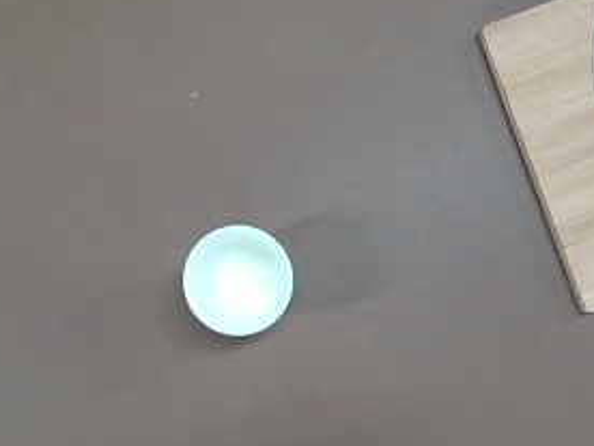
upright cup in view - yes
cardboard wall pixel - not in view
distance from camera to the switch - not in frame
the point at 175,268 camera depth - 667 mm
